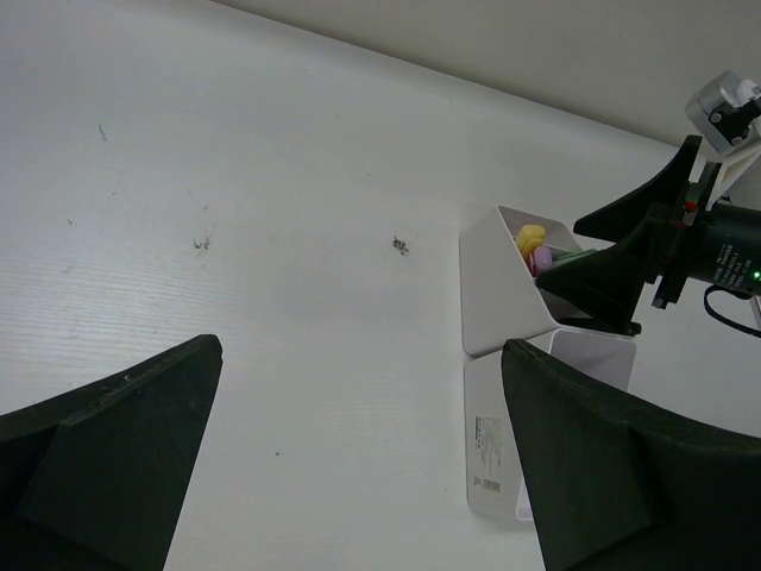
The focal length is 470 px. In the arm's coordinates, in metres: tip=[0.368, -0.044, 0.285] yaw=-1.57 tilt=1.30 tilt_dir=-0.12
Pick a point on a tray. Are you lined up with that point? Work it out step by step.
Tray: at (494, 297)
Spot straight below the gripper: (236, 428)
Error right in the picture ≈ 0.215 m
Error up in the picture ≈ 0.125 m
Picture right, in the arm's axes = (cos(yaw), sin(yaw)) = (cos(-1.57), sin(-1.57)) = (0.001, -1.000)
Picture up, in the arm's axes = (-sin(yaw), cos(yaw)) = (1.000, 0.001)
Move = error right · picture right + error up · picture up = 0.215 · (0.001, -1.000) + 0.125 · (1.000, 0.001) = (0.125, -0.215) m
Goal = tip + move = (0.368, -0.044) + (0.125, -0.215) = (0.493, -0.259) m
Distance to move = √(0.125² + (-0.215)²) = 0.249 m
Lined up (within 0.02 m)? 0.249 ≥ 0.02, so no
